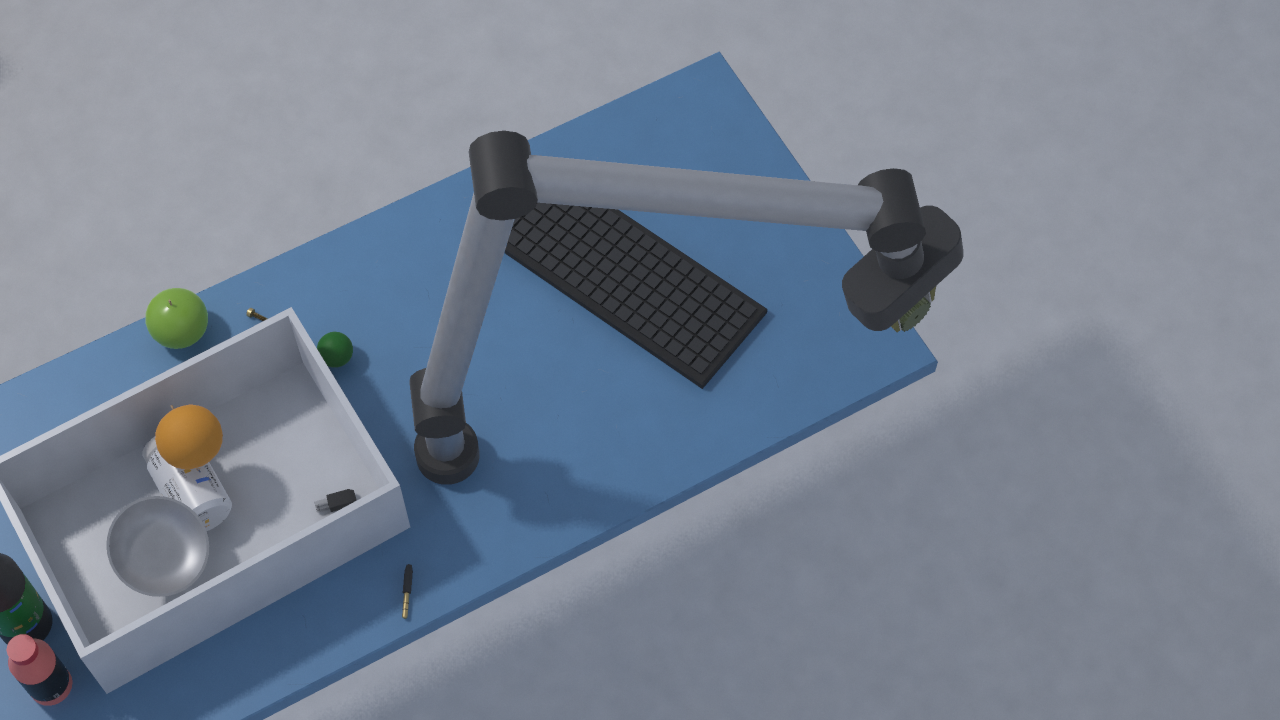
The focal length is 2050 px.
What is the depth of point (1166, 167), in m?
3.486
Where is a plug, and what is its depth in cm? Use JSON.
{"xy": [407, 589], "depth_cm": 229.9}
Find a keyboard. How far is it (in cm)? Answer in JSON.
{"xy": [637, 285], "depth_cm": 247.2}
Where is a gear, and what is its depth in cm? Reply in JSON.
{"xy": [915, 314], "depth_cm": 222.5}
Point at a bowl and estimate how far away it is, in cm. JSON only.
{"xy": [157, 546], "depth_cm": 227.1}
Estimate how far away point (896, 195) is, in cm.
195.5
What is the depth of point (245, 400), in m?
2.414
